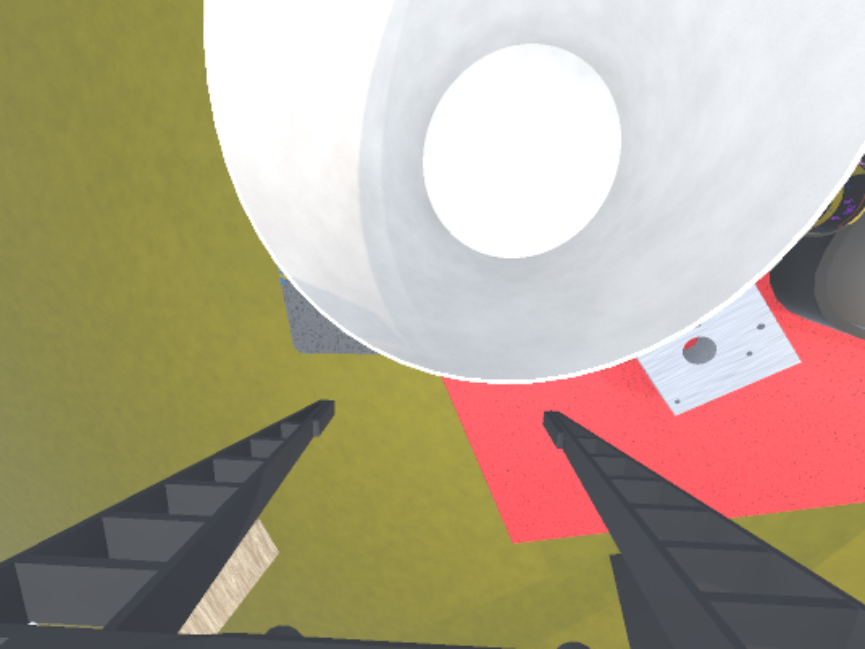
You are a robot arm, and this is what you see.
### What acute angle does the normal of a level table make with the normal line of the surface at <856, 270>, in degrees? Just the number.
0

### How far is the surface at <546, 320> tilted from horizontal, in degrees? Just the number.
82

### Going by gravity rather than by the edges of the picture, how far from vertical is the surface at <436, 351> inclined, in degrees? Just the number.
4

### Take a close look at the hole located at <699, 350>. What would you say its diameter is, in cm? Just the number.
2.5

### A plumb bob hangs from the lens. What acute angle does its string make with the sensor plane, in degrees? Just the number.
68

